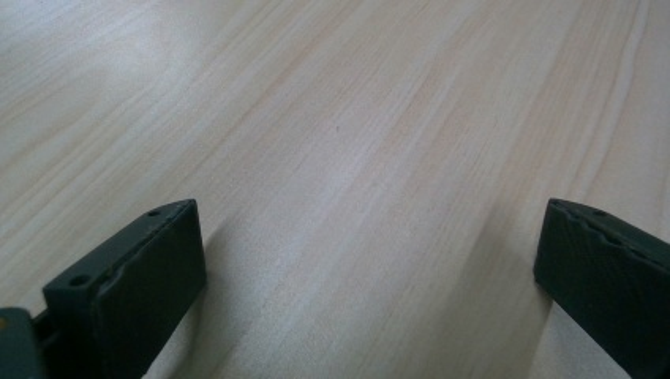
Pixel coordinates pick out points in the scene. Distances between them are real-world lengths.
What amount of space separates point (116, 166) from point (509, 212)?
0.128m

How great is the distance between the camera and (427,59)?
0.135 meters

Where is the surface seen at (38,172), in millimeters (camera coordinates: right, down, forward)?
(-97, -6, 112)

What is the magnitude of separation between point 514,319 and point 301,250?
0.203 ft

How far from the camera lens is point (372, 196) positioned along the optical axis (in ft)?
0.357

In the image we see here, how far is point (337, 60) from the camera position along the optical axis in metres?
0.134

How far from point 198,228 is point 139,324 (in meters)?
0.027

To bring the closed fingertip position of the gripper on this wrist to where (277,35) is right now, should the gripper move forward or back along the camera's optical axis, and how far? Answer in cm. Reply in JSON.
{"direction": "forward", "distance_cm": 2.7}

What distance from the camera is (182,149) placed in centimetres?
11.6

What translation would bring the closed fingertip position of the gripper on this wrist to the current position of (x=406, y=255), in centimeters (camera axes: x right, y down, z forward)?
(1.1, 1.2, -1.3)

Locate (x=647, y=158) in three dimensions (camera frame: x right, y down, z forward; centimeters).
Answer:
(10.5, -1.0, 11.4)

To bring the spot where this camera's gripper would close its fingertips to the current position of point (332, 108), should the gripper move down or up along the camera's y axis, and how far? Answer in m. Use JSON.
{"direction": "up", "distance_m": 0.037}

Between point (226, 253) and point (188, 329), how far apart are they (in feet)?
0.072

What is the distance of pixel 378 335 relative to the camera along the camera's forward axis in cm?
9.1

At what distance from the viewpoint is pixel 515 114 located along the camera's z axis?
0.403ft

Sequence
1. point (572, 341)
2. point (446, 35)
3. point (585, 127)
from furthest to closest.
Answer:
point (446, 35), point (585, 127), point (572, 341)

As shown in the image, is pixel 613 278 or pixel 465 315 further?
pixel 465 315

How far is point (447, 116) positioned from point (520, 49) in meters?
0.047

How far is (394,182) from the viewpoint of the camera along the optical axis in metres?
0.111

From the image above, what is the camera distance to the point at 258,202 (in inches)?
4.25

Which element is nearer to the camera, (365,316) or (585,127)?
(365,316)

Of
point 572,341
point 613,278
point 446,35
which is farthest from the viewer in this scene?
point 446,35

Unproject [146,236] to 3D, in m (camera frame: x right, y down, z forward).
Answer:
(-0.038, 0.009, 0.068)

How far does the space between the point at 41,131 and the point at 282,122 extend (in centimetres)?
8.4

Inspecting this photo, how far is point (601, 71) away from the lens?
5.17 inches

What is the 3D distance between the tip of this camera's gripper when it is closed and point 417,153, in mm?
27

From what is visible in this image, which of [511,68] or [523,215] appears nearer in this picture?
[523,215]
